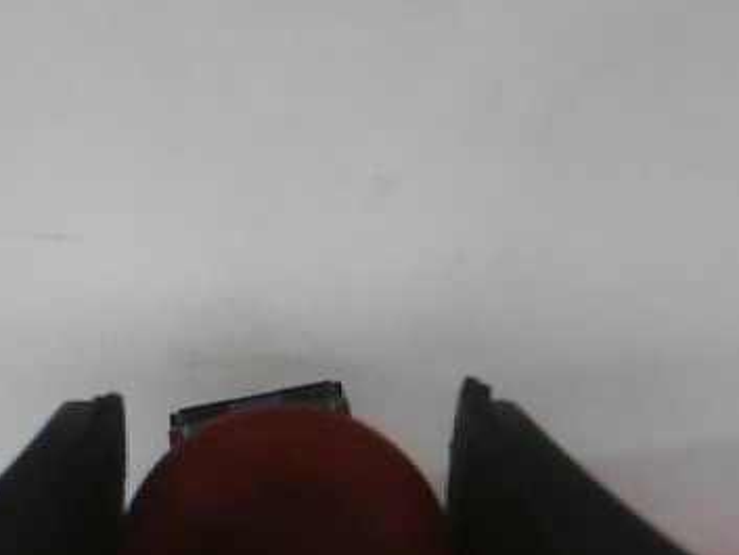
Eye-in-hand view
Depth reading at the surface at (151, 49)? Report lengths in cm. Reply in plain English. About 25.4 centimetres from the camera.
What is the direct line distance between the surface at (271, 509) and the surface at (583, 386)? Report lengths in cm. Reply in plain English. Around 15.9 centimetres, point to point.
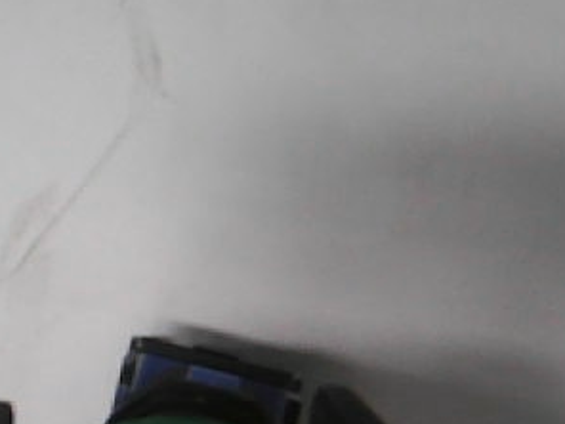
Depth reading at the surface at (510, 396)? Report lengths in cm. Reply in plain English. About 18.1 centimetres from the camera.
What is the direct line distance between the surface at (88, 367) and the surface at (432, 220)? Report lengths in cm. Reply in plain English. Around 7.1 centimetres, point to point.
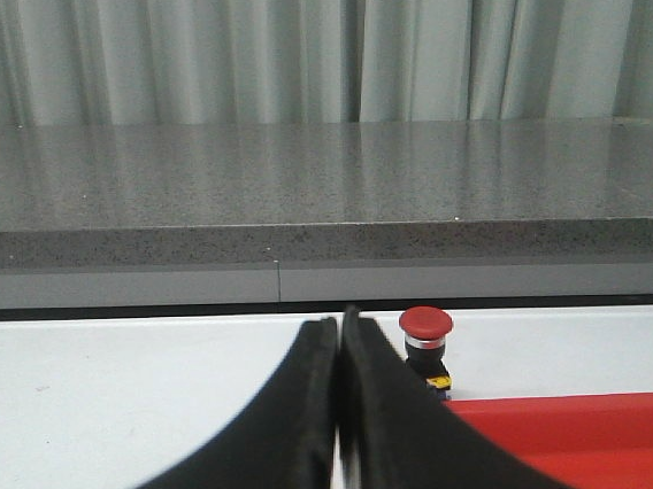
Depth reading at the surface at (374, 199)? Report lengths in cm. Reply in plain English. About 61.1 centimetres from the camera.
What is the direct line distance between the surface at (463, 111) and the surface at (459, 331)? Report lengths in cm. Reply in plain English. Around 61.2 centimetres, point to point.
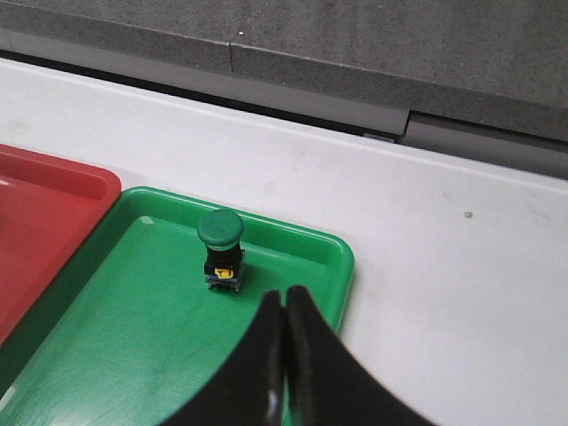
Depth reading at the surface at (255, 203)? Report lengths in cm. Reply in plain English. About 48.3 centimetres from the camera.
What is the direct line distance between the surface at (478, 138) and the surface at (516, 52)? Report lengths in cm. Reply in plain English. Around 11.2 centimetres, point to point.
